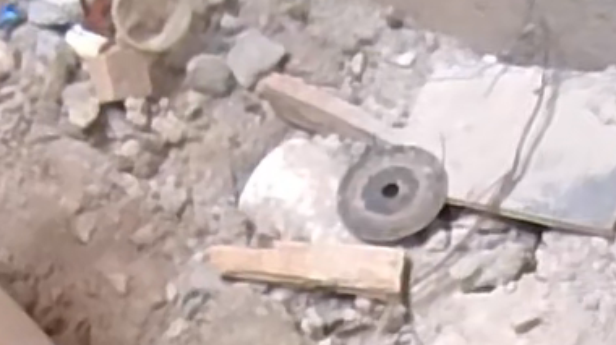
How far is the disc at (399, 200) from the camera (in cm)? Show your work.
Edge pixels: (337, 194), (447, 194)
True size ≈ 8.8 cm
Size in pixels = 447 − 337 = 110 px
Focal length ≈ 930 px
Distance from the camera = focal length × true size ÷ size in pixels = 930 × 8.8 ÷ 110 = 74.4 cm
